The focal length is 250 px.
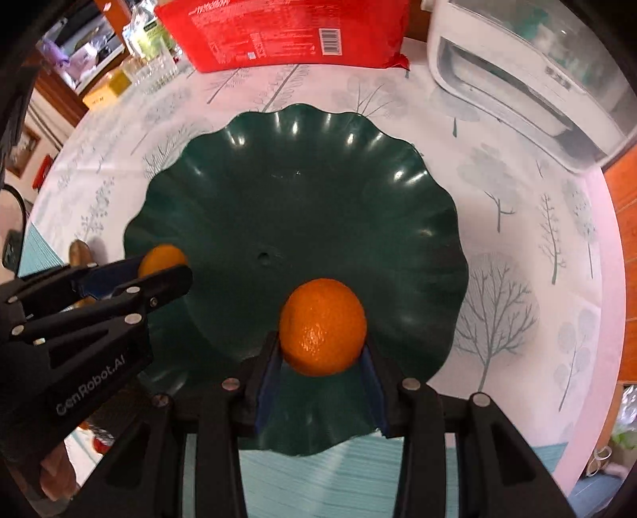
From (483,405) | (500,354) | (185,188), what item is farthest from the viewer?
(185,188)

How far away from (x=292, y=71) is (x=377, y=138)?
0.563 feet

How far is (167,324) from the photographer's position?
14.6cm

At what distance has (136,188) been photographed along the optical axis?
19.3 centimetres

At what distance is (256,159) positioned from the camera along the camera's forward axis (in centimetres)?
17.1

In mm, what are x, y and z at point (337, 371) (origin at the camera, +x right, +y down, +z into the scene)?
(8, 44, 103)

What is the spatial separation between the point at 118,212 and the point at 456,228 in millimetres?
308

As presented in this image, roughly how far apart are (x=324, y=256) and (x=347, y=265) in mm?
16

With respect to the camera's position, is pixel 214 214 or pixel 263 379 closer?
pixel 263 379

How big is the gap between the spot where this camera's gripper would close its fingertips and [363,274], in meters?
0.047

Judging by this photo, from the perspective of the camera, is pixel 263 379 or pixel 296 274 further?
pixel 296 274

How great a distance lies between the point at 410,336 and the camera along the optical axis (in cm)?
12.4

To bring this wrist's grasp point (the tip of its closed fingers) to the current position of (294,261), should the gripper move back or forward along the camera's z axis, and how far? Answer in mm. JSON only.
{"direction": "forward", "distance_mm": 23}

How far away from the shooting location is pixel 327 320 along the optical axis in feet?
0.339

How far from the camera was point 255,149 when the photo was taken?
170mm

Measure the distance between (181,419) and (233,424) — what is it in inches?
0.77

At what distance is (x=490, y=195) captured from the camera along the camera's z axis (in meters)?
0.160

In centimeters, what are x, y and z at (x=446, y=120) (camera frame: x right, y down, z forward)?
(12.5, -15.1, 18.1)

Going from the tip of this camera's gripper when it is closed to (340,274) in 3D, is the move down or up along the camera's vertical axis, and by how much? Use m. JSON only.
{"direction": "up", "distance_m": 0.036}

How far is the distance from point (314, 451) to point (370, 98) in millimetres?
289

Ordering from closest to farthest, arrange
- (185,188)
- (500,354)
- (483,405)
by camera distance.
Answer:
(483,405), (500,354), (185,188)

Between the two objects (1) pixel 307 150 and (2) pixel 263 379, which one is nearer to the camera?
(2) pixel 263 379

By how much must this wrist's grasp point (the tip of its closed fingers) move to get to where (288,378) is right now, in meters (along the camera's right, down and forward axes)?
(-0.020, 0.026, 0.006)

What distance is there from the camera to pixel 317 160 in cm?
16.4

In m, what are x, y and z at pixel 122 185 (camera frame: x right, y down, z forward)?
(-0.226, -0.102, 0.197)

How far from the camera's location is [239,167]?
17.1 centimetres

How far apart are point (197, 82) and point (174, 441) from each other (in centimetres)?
38.8
